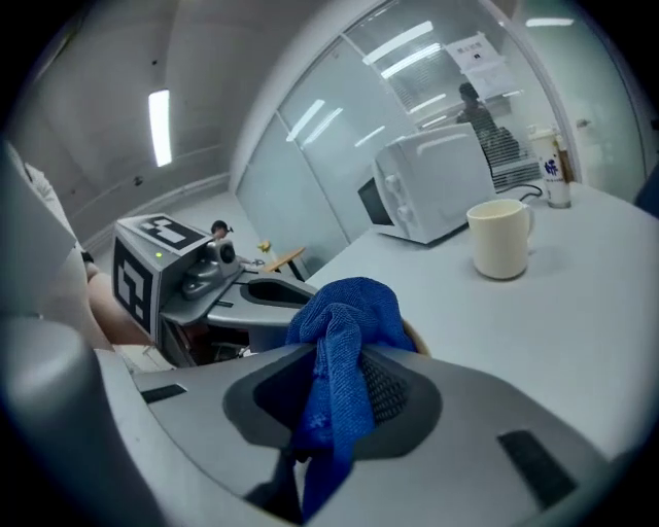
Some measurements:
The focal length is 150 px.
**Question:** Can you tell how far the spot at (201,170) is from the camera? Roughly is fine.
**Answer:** 215 centimetres

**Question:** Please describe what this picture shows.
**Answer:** A fisheye view shows a gripper in front of a white table in an indoor room with frosted glass partitions, with a blue cloth, a cream mug and a white microwave in view.

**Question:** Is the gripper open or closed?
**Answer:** Closed on a blue cloth

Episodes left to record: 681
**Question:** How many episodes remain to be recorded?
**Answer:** 681 episodes

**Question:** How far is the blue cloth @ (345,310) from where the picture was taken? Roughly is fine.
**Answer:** 10 centimetres

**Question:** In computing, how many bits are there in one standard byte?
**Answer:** Eight bits

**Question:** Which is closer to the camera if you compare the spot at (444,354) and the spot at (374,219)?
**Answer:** the spot at (444,354)

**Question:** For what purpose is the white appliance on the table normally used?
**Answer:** Heating food

